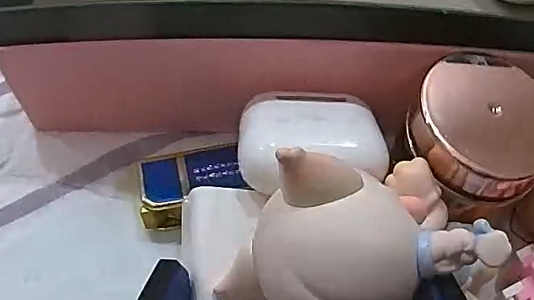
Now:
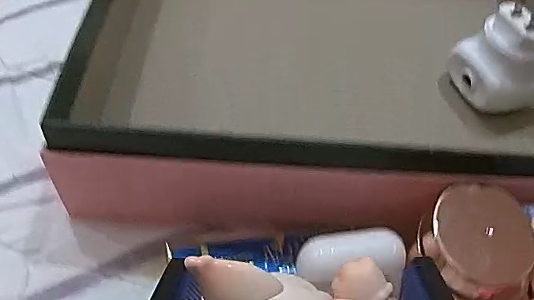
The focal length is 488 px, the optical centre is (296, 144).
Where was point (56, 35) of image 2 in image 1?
out of view
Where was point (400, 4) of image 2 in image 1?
out of view
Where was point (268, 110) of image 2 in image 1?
hidden
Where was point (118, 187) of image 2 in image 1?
[81, 80]
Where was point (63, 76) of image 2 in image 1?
out of view
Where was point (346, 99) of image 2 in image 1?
out of view
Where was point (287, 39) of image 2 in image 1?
out of view
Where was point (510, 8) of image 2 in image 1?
out of view
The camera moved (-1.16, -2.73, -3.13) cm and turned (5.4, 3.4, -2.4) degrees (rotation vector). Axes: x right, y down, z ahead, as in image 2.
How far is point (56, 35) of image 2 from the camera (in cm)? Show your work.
In image 1: out of view, so can't triangulate
Depth ≈ 26.6 cm
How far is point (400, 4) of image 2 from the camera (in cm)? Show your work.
In image 1: out of view, so can't triangulate
Depth ≈ 32.9 cm
